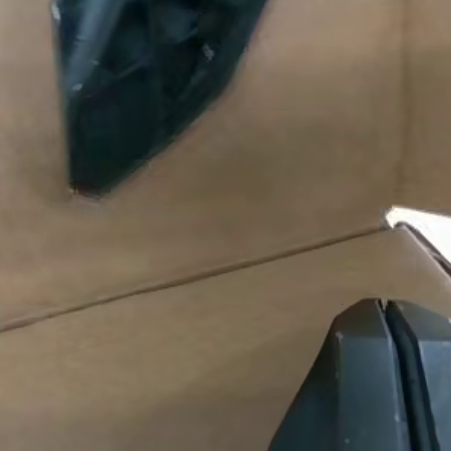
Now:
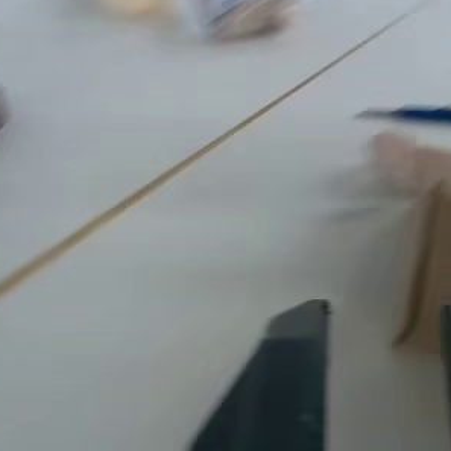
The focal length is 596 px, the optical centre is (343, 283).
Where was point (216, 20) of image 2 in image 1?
out of view
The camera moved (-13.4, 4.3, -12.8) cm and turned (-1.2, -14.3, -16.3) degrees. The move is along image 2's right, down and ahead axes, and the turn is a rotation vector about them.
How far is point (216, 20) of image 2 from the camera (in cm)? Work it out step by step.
Match in image 1: out of view, so can't triangulate
Depth ≈ 50.4 cm
